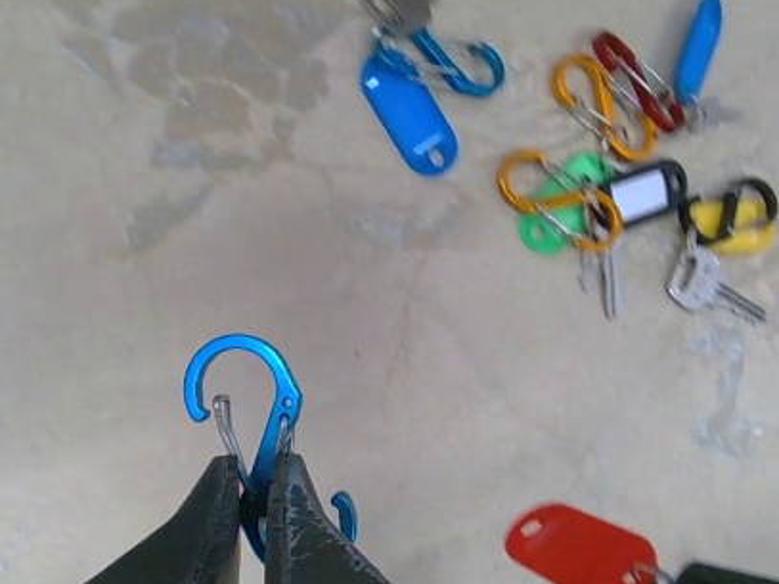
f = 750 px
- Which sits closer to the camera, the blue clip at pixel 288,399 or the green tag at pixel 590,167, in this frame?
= blue clip
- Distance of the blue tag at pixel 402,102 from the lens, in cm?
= 26.4
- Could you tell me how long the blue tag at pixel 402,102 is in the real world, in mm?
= 47
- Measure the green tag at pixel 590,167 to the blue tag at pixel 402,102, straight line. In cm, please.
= 8.1
